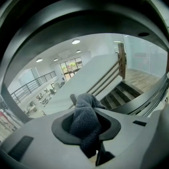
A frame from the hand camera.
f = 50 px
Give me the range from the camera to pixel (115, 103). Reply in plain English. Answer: Pixel (115, 103) lies at roughly 130 cm from the camera.
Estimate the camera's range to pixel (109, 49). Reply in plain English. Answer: Measured from the camera, pixel (109, 49) is 194 cm away.
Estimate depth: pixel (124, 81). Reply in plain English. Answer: From the viewpoint of this photo, pixel (124, 81) is 143 cm away.
